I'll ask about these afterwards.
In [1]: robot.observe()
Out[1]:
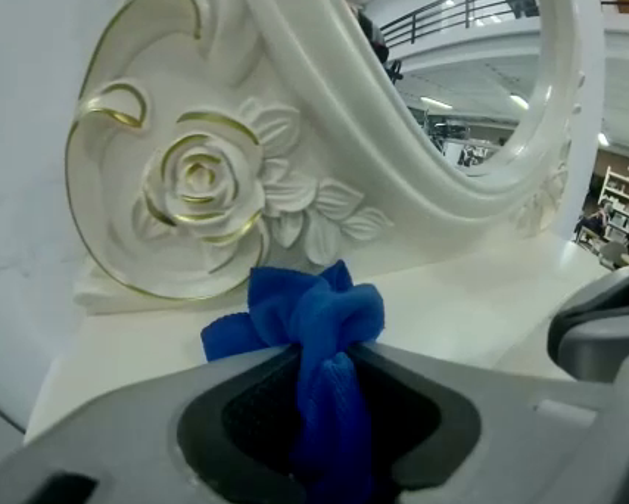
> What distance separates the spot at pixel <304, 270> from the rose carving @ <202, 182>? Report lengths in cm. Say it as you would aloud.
Ten centimetres.
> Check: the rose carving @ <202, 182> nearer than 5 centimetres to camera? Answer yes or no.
No.
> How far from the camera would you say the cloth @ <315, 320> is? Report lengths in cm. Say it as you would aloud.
Eleven centimetres.
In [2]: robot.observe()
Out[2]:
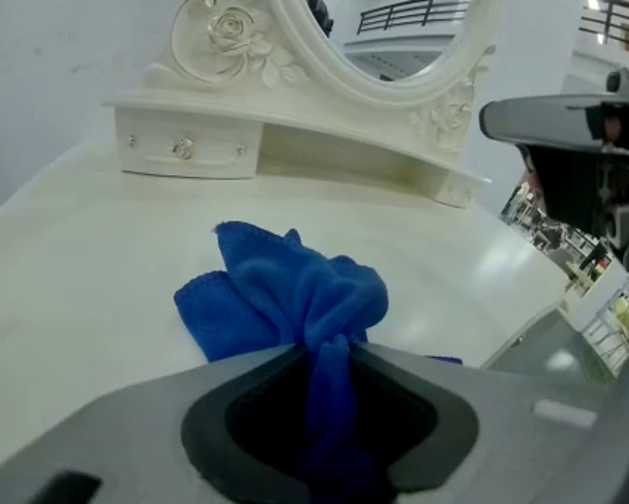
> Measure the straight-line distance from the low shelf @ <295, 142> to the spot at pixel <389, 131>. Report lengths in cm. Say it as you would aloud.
Twenty-one centimetres.
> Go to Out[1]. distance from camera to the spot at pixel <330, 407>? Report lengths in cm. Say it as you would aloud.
Nine centimetres.
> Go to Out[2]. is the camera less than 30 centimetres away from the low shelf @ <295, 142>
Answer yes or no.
No.
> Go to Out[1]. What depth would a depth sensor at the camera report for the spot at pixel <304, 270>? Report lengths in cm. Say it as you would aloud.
Seventeen centimetres.
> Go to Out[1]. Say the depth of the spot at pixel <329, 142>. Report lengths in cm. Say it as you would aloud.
Twelve centimetres.
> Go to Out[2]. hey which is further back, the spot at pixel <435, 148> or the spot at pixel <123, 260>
The spot at pixel <435, 148>.
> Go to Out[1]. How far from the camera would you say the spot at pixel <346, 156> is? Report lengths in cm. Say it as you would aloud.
Thirteen centimetres.
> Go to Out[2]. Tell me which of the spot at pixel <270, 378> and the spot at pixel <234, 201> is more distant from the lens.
The spot at pixel <234, 201>.
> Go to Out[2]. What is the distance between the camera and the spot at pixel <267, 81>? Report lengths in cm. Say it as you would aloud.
Twenty-nine centimetres.
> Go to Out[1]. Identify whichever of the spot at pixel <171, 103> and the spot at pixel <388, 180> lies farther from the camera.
The spot at pixel <388, 180>.
